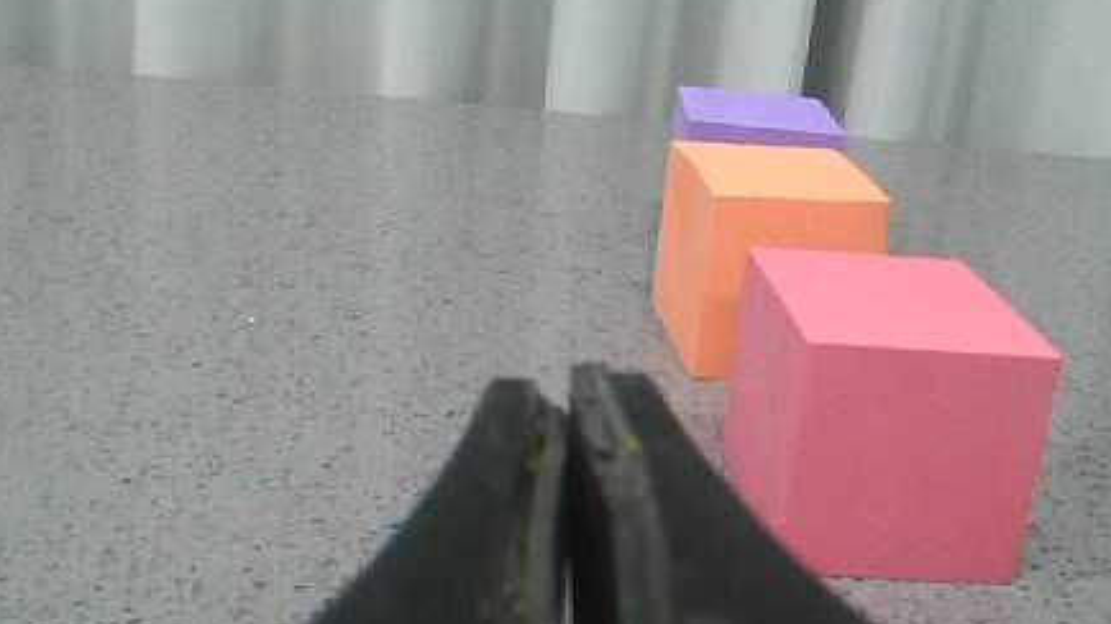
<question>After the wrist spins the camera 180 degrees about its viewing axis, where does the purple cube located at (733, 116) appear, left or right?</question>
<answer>left</answer>
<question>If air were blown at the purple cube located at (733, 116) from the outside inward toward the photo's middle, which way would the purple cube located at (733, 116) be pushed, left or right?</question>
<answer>left</answer>
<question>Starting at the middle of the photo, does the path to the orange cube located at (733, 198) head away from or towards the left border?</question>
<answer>away from</answer>
